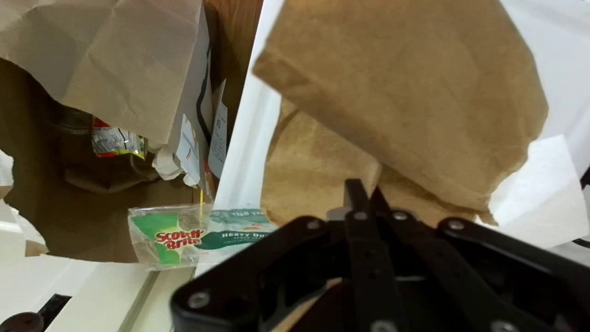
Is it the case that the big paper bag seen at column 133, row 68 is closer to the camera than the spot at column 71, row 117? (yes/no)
yes

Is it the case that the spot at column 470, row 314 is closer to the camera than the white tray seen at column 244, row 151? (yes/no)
yes

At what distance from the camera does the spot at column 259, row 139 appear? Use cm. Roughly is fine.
approximately 28 centimeters

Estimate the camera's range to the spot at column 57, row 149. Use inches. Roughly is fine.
approximately 21 inches

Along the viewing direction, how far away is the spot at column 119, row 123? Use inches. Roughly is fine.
approximately 14 inches

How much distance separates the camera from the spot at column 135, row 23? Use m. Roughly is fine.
approximately 0.44 meters

